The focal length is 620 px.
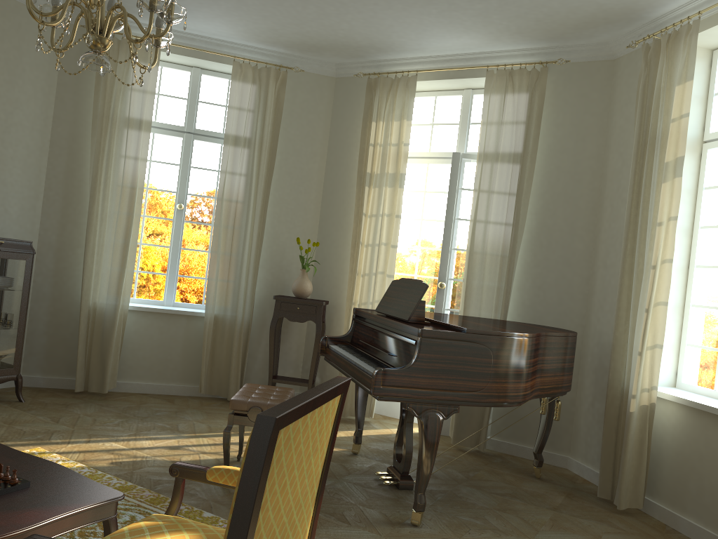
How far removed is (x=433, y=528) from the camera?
363 cm

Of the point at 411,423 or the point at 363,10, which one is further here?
the point at 363,10

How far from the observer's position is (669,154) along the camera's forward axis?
166 inches

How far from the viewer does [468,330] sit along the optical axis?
3.64 metres

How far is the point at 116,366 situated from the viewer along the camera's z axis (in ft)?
19.5

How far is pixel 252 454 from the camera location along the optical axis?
139 centimetres

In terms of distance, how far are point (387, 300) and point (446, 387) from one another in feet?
3.51

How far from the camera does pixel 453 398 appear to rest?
3.62m

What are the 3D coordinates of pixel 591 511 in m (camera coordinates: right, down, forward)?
(1.59, 1.65, 4.26)

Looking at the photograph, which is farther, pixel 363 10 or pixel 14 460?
pixel 363 10

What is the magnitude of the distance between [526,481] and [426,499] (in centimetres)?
107

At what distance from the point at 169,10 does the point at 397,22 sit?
3136 millimetres

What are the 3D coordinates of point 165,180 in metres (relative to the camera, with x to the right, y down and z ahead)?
(-2.03, -0.93, 6.53)

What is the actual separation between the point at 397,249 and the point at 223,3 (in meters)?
2.67

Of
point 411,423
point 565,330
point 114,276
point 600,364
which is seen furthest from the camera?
point 114,276

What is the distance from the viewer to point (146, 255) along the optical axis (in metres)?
6.49

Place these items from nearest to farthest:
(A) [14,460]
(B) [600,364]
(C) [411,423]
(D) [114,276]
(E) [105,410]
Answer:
(A) [14,460] < (C) [411,423] < (B) [600,364] < (E) [105,410] < (D) [114,276]

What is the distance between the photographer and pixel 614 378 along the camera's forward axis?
4529 mm

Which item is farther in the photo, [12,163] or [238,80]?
[238,80]

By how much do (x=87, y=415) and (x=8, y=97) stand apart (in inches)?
114

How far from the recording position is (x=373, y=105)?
20.5 ft

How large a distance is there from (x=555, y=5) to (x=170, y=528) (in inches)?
174

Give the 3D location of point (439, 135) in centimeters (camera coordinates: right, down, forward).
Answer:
(82, -137, 638)
